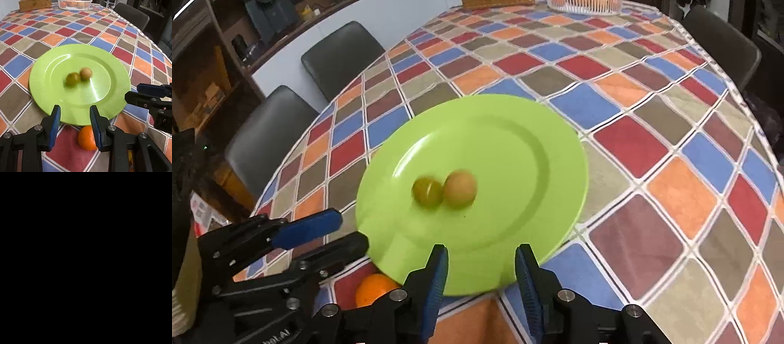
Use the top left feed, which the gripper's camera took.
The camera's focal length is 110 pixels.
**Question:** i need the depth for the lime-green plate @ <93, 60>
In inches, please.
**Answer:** 10.9 inches

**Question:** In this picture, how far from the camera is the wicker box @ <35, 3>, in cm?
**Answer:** 60.9 centimeters

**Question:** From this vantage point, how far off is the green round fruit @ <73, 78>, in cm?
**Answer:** 20.5 centimeters

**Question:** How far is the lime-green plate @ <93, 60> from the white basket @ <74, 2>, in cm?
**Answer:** 57.4 centimeters

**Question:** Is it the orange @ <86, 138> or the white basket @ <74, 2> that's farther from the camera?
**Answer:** the white basket

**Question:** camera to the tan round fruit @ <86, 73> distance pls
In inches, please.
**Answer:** 8.8 inches

